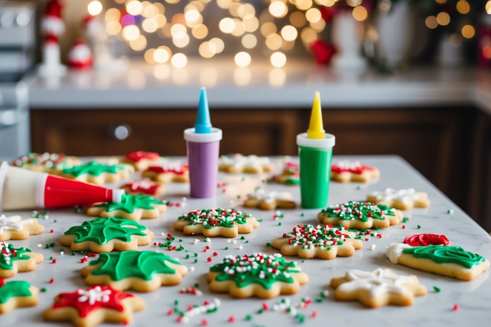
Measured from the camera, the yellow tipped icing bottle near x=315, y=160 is 86.1 centimetres away.
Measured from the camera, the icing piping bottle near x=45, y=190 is 86.3 centimetres away.
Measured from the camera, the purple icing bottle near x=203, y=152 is 88.5 centimetres away.
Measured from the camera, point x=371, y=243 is 78.5 centimetres away.
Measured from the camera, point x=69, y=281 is 71.1 centimetres away.
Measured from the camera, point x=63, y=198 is 86.4 centimetres away.
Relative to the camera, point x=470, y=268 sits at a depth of 71.2 centimetres.
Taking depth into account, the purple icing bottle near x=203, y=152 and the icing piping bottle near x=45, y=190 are 14.8 centimetres apart.
